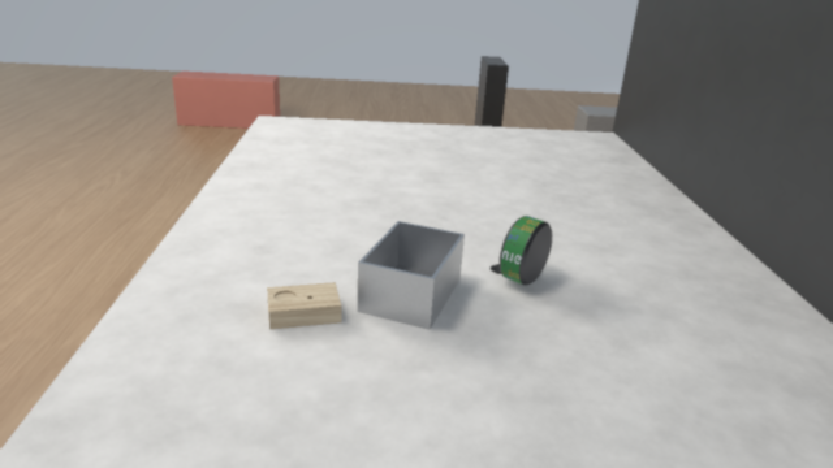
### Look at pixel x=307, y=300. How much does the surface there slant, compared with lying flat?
1 degree

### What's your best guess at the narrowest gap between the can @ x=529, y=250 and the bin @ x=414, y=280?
46 millimeters

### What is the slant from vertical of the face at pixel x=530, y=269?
0 degrees

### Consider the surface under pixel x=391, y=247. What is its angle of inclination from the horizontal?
90 degrees

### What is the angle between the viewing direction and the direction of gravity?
64 degrees

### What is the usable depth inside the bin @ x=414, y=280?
61 millimeters

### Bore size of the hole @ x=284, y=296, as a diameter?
25 millimeters

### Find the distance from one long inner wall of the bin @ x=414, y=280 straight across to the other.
81 millimeters

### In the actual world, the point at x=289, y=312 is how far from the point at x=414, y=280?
139 millimeters

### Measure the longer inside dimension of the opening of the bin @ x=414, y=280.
117 millimeters

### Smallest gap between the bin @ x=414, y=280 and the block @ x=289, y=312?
21 millimeters

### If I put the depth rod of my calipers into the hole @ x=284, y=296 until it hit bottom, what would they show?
3 millimeters

